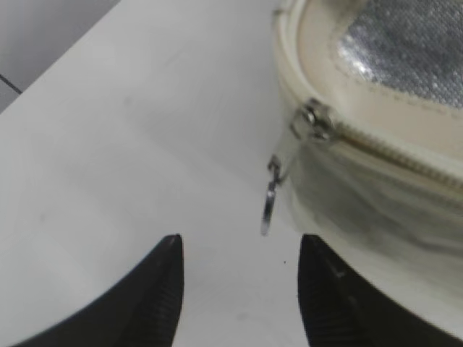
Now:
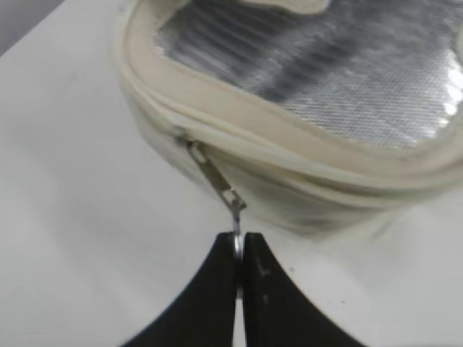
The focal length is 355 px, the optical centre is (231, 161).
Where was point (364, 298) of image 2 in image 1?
out of view
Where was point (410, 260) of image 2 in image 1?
out of view
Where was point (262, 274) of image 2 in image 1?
on the gripper
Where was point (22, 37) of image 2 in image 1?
[51, 53]
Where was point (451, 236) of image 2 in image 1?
out of view
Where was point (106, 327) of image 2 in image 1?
out of view
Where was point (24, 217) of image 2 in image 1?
[68, 262]
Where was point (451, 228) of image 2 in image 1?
out of view
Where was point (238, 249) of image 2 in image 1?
on the gripper
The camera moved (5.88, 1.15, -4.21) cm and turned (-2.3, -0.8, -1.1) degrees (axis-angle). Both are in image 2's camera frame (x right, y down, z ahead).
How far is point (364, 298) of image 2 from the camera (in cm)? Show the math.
Same point in image 1: out of view, so can't triangulate
Depth: about 22.7 cm
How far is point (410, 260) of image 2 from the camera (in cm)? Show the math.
Same point in image 1: out of view, so can't triangulate
Depth: about 23.0 cm
